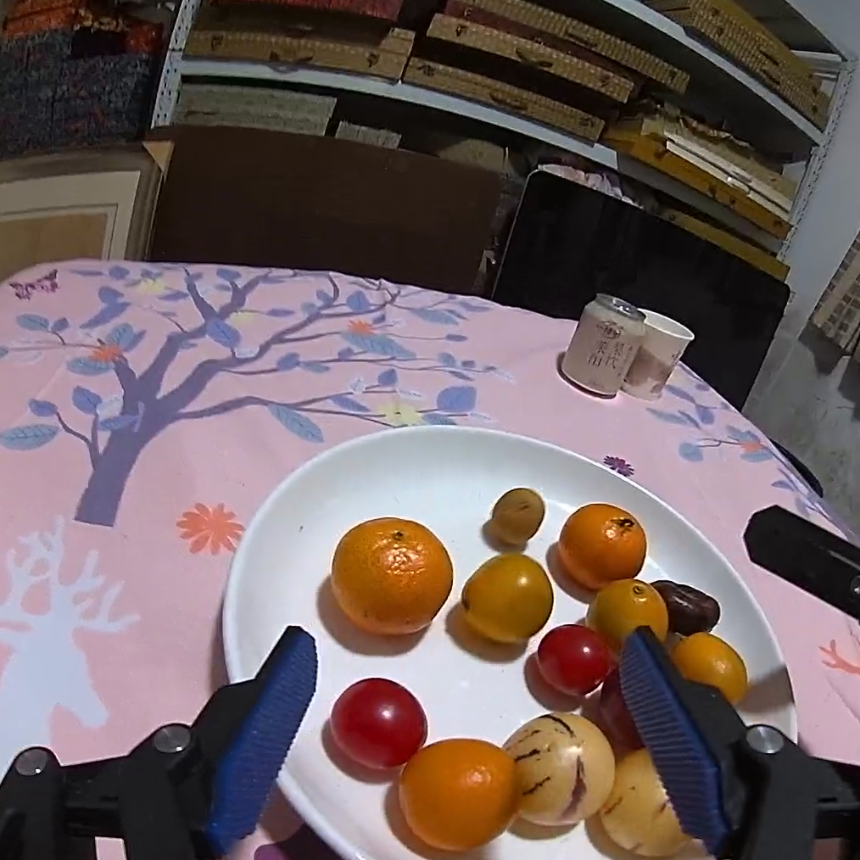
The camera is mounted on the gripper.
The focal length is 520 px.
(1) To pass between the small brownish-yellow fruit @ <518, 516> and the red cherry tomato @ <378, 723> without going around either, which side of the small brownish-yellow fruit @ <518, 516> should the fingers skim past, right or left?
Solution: Left
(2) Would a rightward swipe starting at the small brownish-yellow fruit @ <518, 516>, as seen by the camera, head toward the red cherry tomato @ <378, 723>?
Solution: No
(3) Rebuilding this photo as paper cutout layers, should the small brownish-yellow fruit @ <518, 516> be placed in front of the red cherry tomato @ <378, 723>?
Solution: No
